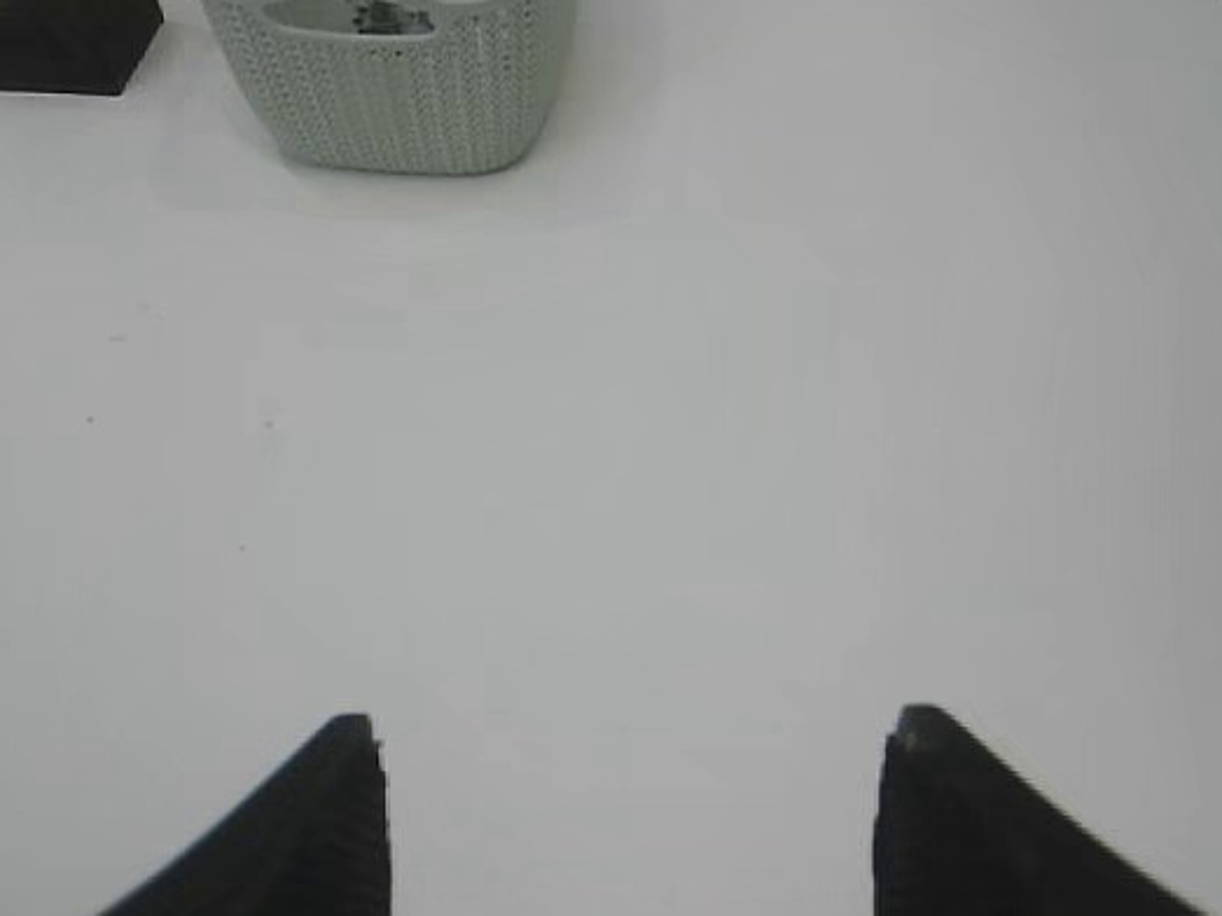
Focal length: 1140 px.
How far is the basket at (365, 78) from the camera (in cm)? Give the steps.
True span ≈ 13.5 cm
Edges: (239, 80), (557, 80)
Span in the image = 557 − 239 = 318 px
Depth = focal length × true span ÷ span in the image = 1140 × 13.5 ÷ 318 = 48.4 cm
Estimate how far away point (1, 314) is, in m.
0.470
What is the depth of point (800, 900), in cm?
33.0
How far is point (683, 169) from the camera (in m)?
0.530
